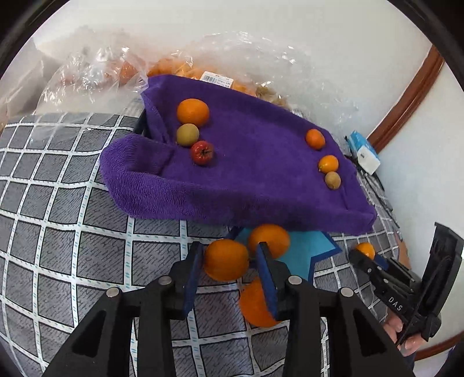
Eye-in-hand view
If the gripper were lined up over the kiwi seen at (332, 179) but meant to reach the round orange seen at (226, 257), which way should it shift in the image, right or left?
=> Left.
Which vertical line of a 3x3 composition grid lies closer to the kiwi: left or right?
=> Right.
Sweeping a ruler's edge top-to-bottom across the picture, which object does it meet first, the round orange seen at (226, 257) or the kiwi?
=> The kiwi.
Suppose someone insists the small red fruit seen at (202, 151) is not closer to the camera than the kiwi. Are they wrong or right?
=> Wrong.
